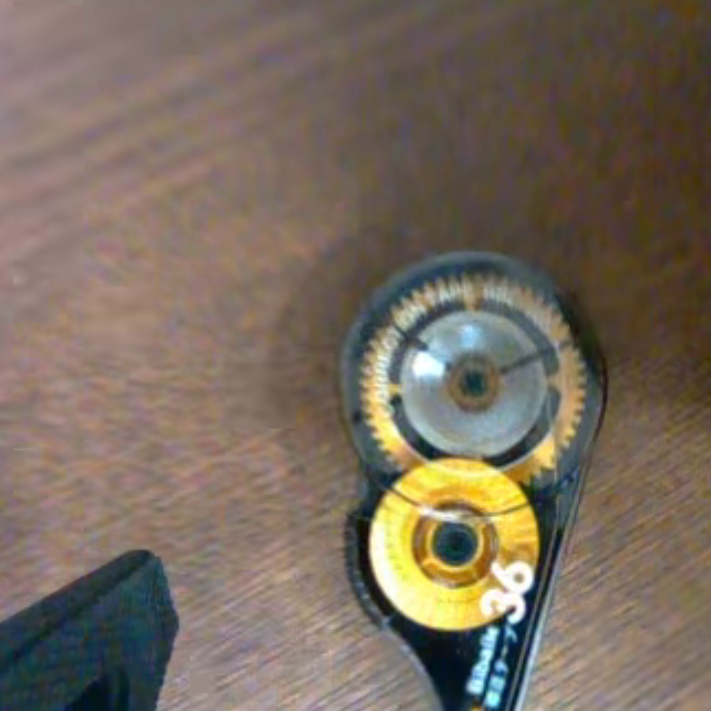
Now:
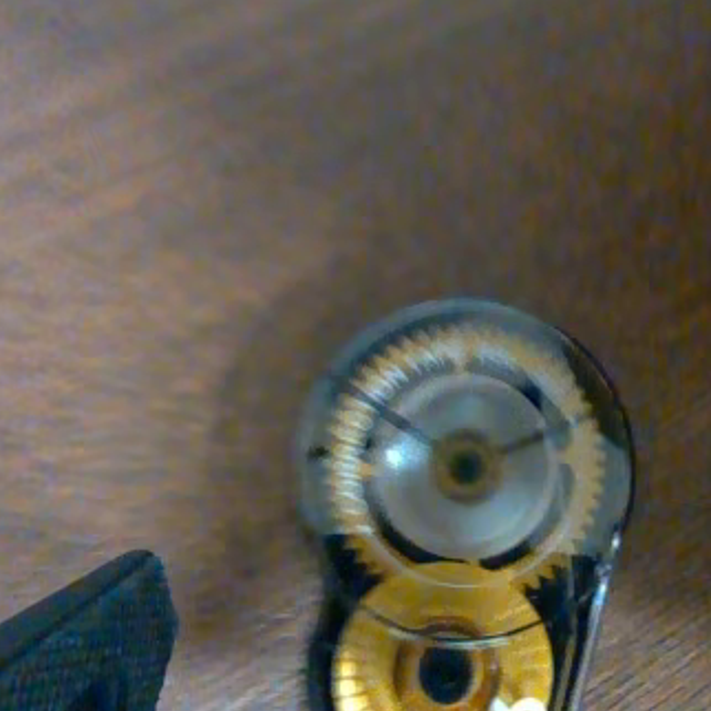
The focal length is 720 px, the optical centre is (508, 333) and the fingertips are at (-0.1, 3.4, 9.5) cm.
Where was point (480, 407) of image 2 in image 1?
[485, 336]
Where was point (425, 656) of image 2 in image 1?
[438, 530]
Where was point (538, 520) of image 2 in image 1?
[530, 427]
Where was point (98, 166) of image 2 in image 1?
[177, 145]
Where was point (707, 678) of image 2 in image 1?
[668, 563]
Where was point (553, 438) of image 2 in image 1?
[542, 362]
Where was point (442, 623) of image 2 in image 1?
[453, 503]
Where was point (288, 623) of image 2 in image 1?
[330, 510]
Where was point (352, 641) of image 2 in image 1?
[383, 518]
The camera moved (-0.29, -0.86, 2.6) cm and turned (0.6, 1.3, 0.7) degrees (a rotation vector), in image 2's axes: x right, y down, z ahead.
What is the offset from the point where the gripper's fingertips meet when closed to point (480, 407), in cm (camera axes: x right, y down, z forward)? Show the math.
Same point in image 1: (485, 336)
Lens distortion: small
Corrected for the turn = (485, 336) rotated by (-0.6, -1.3, -0.7) degrees = (469, 344)
Parallax in y = 344 - 407 = -63 px
Pixels from centre = 344 - 333 = 11 px
Depth = (focal length × move down - pixels from centre × move ahead) / parallax = (720 × (-0.86) - 11 × 2.6) / (-63) = (-619.2 - 28.6) / (-63) = -647.8 / (-63) = 10.3 cm
Right of the camera = (x - centre x) × depth / focal length = (480 - 508) × 10.3 / 720 = -0.4 cm
Down from the camera = (y - centre y) × depth / focal length = (407 - 333) × 10.3 / 720 = 1.1 cm
Offset = (right, down, depth) - fingertips = (-0.4, 1.1, 10.3) - (-0.1, 3.4, 9.5) = (-0.3, -2.3, 0.8) cm
Between the fingers? no
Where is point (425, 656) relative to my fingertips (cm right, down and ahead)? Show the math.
Same point in image 1: (438, 530)
Lens distortion: small
Corrected for the turn = (438, 530) rotated by (-0.6, -1.3, -0.7) degrees = (424, 540)
Parallax in y = 540 - 656 = -116 px
Pixels from centre = 540 - 333 = 207 px
Depth = (focal length × move down - pixels from centre × move ahead) / parallax = (720 × (-0.86) - 207 × 2.6) / (-116) = (-619.2 - 538.2) / (-116) = -1157.4 / (-116) = 10.0 cm
Right of the camera = (x - centre x) × depth / focal length = (425 - 508) × 10.0 / 720 = -1.2 cm
Down from the camera = (y - centre y) × depth / focal length = (656 - 333) × 10.0 / 720 = 4.5 cm
Offset = (right, down, depth) - fingertips = (-1.2, 4.5, 10.0) - (-0.1, 3.4, 9.5) = (-1.1, 1.1, 0.5) cm
Between the fingers? maybe
